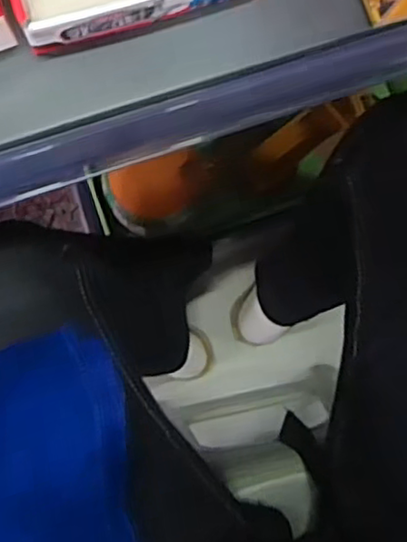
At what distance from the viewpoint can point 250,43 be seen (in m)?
0.465

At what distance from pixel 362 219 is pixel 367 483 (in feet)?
0.694

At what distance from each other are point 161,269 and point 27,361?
13.18 inches

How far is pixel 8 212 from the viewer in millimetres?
794

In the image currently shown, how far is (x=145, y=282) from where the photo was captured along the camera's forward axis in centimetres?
77.0

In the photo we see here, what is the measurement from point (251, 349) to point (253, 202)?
0.880 feet

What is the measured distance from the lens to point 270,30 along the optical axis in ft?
1.508

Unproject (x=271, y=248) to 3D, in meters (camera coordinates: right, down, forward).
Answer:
(0.088, -0.033, 0.847)

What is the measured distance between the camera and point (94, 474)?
422mm

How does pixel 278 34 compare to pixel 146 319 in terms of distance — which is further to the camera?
pixel 146 319

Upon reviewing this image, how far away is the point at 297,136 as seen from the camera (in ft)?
2.674

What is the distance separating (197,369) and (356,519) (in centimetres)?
44.1

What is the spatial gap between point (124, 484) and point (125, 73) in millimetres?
296

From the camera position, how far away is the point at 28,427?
43.1 centimetres

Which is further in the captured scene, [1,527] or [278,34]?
[278,34]

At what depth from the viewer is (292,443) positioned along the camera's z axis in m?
0.662

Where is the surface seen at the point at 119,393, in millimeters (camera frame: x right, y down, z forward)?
(-61, 84, 459)

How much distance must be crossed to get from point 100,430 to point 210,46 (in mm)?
290

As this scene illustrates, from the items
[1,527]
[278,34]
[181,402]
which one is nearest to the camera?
[1,527]

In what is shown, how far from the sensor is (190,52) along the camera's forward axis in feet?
1.543

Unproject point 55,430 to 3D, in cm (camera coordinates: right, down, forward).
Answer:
(-10.0, 10.4, 43.3)

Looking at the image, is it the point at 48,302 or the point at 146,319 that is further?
the point at 146,319

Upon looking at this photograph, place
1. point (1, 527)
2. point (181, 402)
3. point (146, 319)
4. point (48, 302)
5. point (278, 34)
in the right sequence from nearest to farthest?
1. point (1, 527)
2. point (278, 34)
3. point (48, 302)
4. point (146, 319)
5. point (181, 402)
